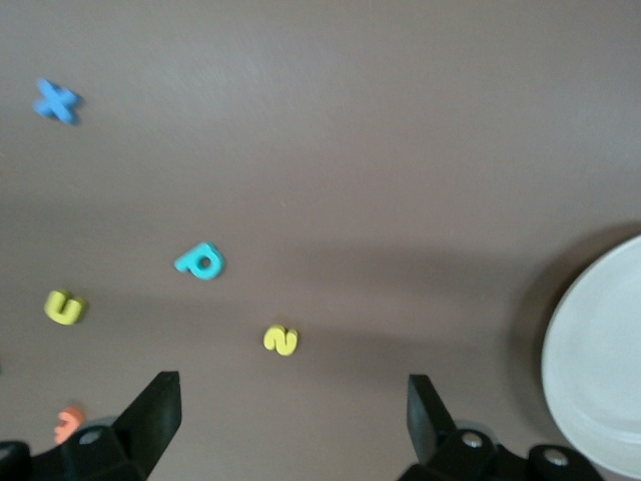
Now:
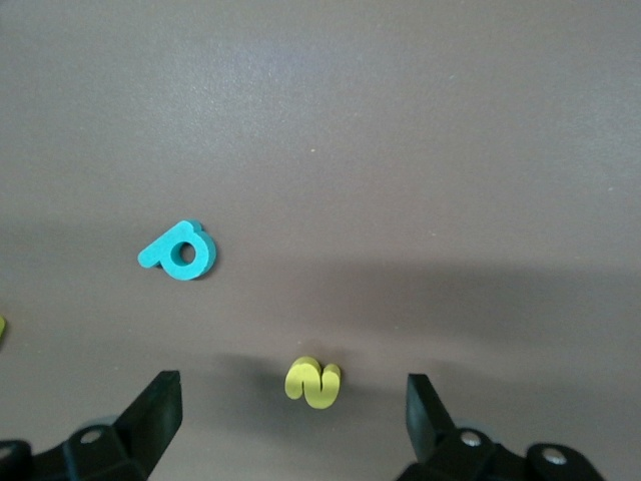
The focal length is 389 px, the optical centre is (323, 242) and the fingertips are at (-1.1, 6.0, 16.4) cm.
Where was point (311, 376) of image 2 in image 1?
[280, 336]
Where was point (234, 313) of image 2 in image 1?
[234, 298]
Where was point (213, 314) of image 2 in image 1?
[221, 299]
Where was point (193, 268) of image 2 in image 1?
[209, 271]
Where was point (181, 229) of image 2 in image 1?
[201, 248]
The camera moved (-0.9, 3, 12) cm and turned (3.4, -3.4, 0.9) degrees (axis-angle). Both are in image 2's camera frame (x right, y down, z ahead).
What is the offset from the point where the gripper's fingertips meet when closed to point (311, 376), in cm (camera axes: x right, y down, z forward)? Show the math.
Match in image 1: (280, 336)
Lens distortion: small
Without the rotation = (280, 336) rotated by (-3.4, 3.4, -0.9) degrees = (304, 361)
Disparity in y = 361 - 376 = -15 px
Pixels from centre = 361 - 242 = 119 px
Depth = (focal length * move down - pixels from centre * move ahead) / disparity = (389 * 3 - 119 * 12) / (-15) = (1167 - 1428) / (-15) = -261 / (-15) = 17.4 cm
Right of the camera = (x - centre x) * depth / focal length = (311 - 323) * 17.4 / 389 = -0.5 cm
Down from the camera = (y - centre y) * depth / focal length = (376 - 242) * 17.4 / 389 = 6.0 cm
From the fingertips = (right, down, depth) - fingertips = (-0.5, 6.0, 17.4) - (-1.1, 6.0, 16.4) = (0.6, 0.0, 1.0) cm
Would closing now pinch that exact spot? maybe
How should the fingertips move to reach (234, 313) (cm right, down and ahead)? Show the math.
Match in image 1: (234, 298)
Lens distortion: small
Without the rotation = (234, 298) rotated by (-3.4, 3.4, -0.9) degrees = (258, 322)
Disparity in x = 258 - 234 = 24 px
Pixels from centre = 258 - 323 = -65 px
Depth = (focal length * move right - pixels from centre * move ahead) / disparity = (389 * (-0.9) - (-65) * 12) / 24 = (-350.1 - (-780)) / 24 = 429.9 / 24 = 17.9 cm
Right of the camera = (x - centre x) * depth / focal length = (234 - 323) * 17.9 / 389 = -4.1 cm
Down from the camera = (y - centre y) * depth / focal length = (313 - 242) * 17.9 / 389 = 3.3 cm
From the fingertips = (right, down, depth) - fingertips = (-4.1, 3.3, 17.9) - (-1.1, 6.0, 16.4) = (-3.0, -2.7, 1.5) cm
Would closing now pinch that exact spot? no
